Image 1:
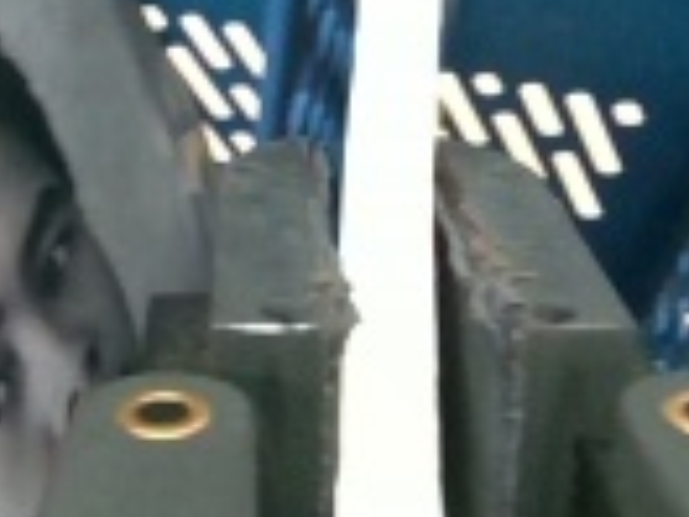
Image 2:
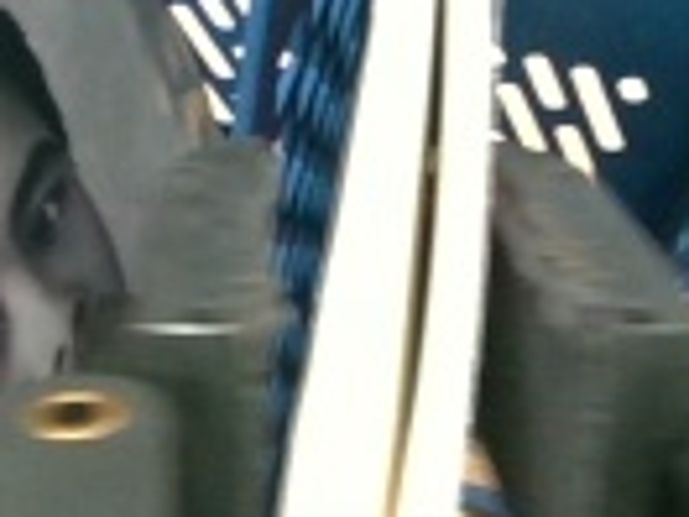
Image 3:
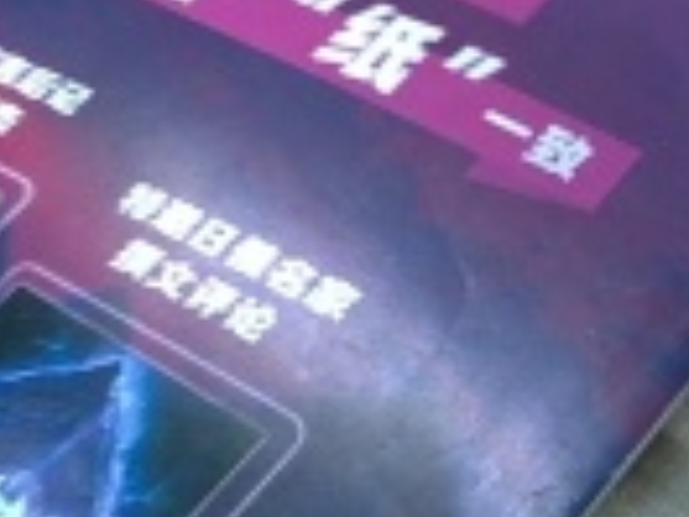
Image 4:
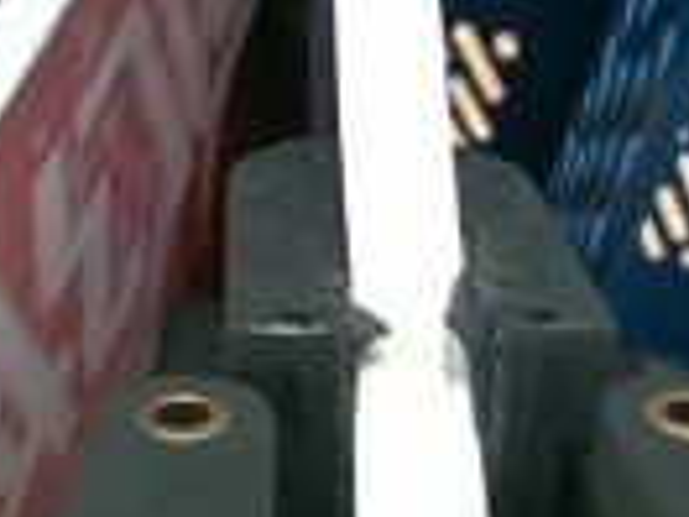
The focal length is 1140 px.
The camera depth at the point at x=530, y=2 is 271 mm.
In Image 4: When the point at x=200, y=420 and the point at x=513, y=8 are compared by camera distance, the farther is the point at x=513, y=8.
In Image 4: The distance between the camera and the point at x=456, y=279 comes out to 83 mm.
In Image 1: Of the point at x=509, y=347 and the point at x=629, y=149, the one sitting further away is the point at x=629, y=149.
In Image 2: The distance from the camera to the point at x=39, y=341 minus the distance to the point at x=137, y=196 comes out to -35 mm.
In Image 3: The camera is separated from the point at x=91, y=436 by 124 mm.
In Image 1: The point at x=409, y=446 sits 79 mm from the camera.
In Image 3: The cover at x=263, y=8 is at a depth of 147 mm.
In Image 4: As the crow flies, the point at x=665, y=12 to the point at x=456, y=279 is 118 mm.
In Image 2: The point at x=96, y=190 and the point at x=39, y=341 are 37 mm apart.
